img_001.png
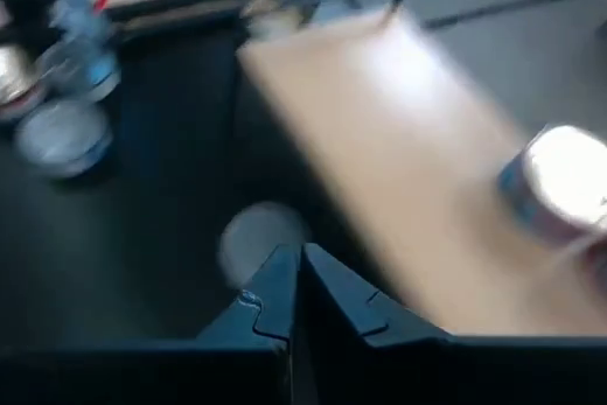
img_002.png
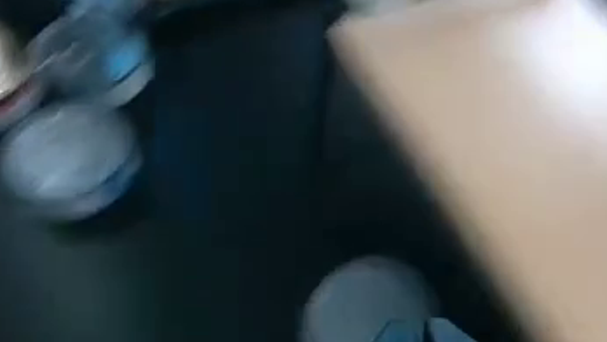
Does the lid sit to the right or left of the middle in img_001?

left

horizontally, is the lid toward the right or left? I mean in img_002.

left

